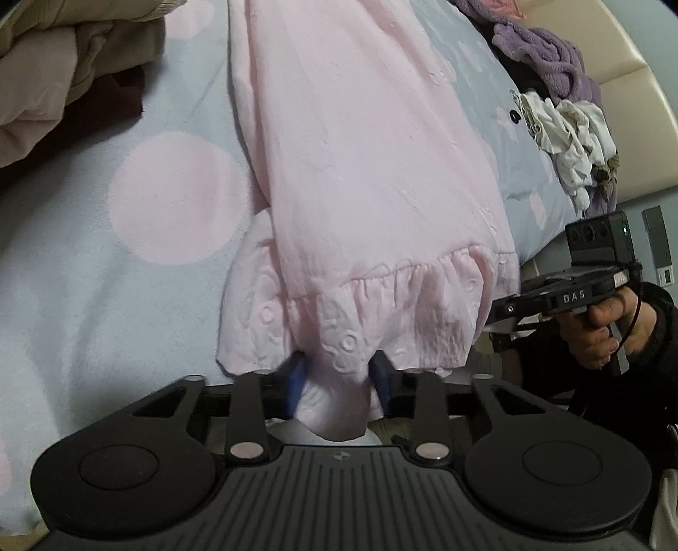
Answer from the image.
(1) Estimate the camera's range to the bed at pixel 127,297. In centimeters, please. Round it.
Solution: The image puts the bed at pixel 127,297 at a depth of 11cm.
(2) Which has more distance from the camera: the surface at 296,281 or the surface at 368,66?
Solution: Given the surface at 368,66 and the surface at 296,281, the farther one from the lens is the surface at 368,66.
(3) Work out how far the surface at 405,137 is from the camera's viewpoint. In centimeters, please. Round it.
Solution: The camera depth at the surface at 405,137 is 19cm.
(4) depth from camera for the surface at 277,67
In centimeters, please. Round it.
Solution: The surface at 277,67 appears at a camera distance of 15cm.
(5) camera to the surface at 384,309 distance pls
In centimeters, please. Round it.
Solution: The surface at 384,309 sits 14cm from the camera.
(6) Give the depth of the surface at 95,281 relative to the camera. In centimeters, please. Round it.
Solution: Along the camera's viewing axis, the surface at 95,281 is 10cm out.
(7) Could you work out the distance between the surface at 375,133 and the bed at pixel 127,297? In centimeters, please. Round it.
Solution: In the real scene, the surface at 375,133 and the bed at pixel 127,297 are separated by 16cm, point to point.
